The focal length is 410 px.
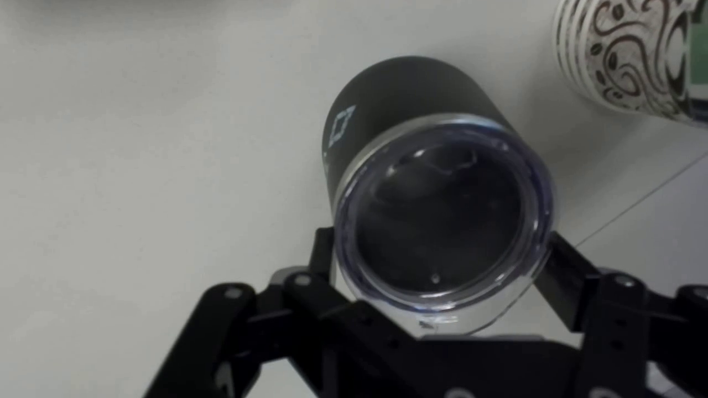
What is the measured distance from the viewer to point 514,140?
5.35 inches

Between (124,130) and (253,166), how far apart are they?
74 millimetres

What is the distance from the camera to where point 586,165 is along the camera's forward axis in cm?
27.6

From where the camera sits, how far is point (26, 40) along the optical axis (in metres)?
0.206

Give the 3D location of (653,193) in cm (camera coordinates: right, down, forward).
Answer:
(21.5, -0.5, 29.4)

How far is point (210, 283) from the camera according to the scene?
29.5 centimetres

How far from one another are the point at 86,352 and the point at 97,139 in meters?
0.186

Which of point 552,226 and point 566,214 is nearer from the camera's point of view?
point 552,226

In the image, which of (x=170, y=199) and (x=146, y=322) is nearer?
(x=170, y=199)

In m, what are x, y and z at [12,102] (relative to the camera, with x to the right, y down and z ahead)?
(-0.185, -0.053, 0.219)

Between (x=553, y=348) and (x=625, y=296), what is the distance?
0.033 m

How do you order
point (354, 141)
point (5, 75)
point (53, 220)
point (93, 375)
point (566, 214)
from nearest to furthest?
point (354, 141) < point (5, 75) < point (53, 220) < point (566, 214) < point (93, 375)

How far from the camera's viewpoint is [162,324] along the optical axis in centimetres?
31.1

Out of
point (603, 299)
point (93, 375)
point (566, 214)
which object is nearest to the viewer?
point (603, 299)

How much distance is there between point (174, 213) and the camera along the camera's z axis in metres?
0.263

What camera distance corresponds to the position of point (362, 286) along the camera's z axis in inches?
5.99

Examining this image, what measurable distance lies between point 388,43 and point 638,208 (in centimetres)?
22.4

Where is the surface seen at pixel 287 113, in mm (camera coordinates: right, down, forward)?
(-40, -51, 237)

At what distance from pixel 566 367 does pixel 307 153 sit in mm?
192

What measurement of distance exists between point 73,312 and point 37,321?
0.028 metres

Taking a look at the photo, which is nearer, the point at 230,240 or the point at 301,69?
the point at 301,69

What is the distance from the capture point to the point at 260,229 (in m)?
0.276

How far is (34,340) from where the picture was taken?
307mm
